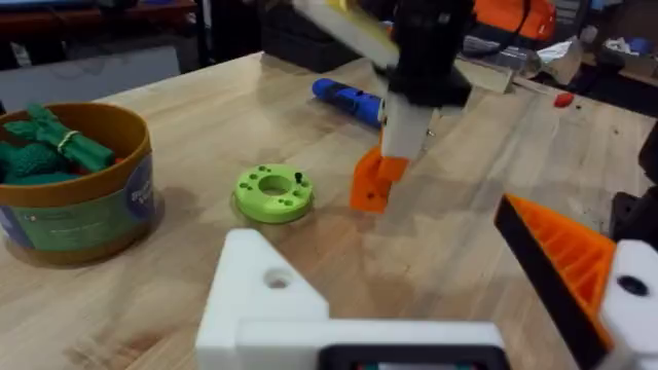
Prompt: Can you tell how far the wedge located at x=371, y=181 is from the camera? Measure in meters. A rough figure will do.
Response: 0.38 m

Prompt: The spot at x=241, y=288 or the spot at x=386, y=53, farther from camera?
Response: the spot at x=386, y=53

Prompt: Ranking the spot at x=614, y=283 and the spot at x=612, y=171 by distance from the camera, which comes out farther?
Response: the spot at x=612, y=171

Prompt: How far away from the viewer does the spot at x=633, y=77 sit? Measure in meters. A rough figure will do.
Response: 1.31 m

Prompt: The spot at x=118, y=124 is how far from the camera? Measure in meters. A rough figure will do.
Response: 0.36 m

